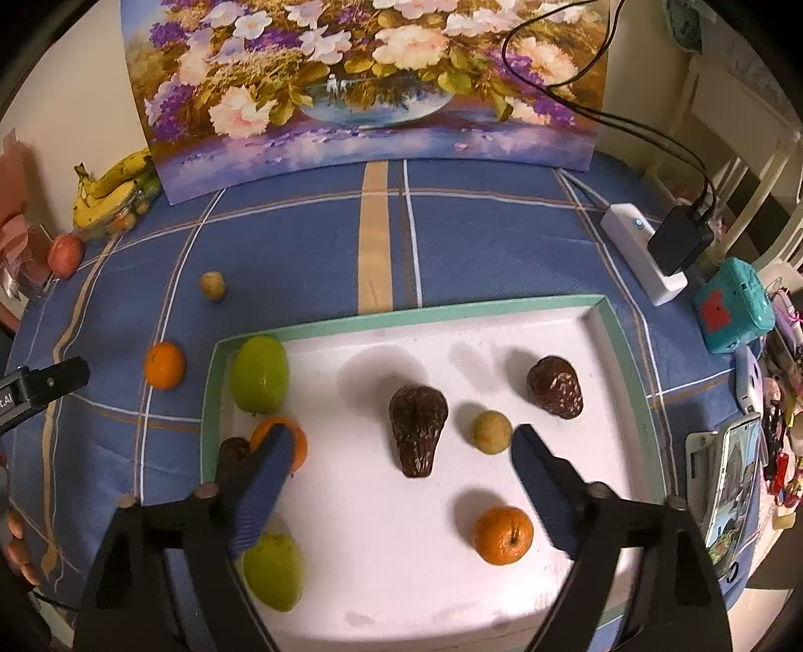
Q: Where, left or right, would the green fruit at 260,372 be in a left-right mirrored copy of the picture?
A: right
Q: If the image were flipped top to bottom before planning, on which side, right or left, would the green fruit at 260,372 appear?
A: left
